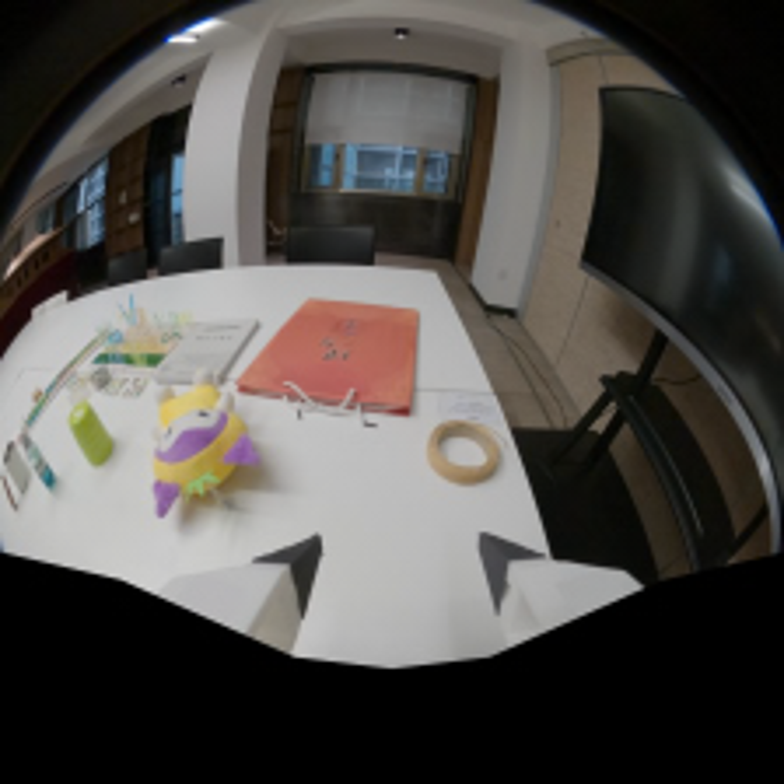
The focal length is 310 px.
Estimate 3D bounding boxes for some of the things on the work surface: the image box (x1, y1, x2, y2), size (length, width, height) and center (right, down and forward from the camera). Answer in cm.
1. yellow purple plush toy: [154, 371, 259, 518]; [17.8, 14.7, 8.6]; [-25.0, 6.3, 33.5] cm
2. beige tape roll: [427, 420, 500, 486]; [10.0, 9.5, 2.4]; [9.6, 8.3, 40.9] cm

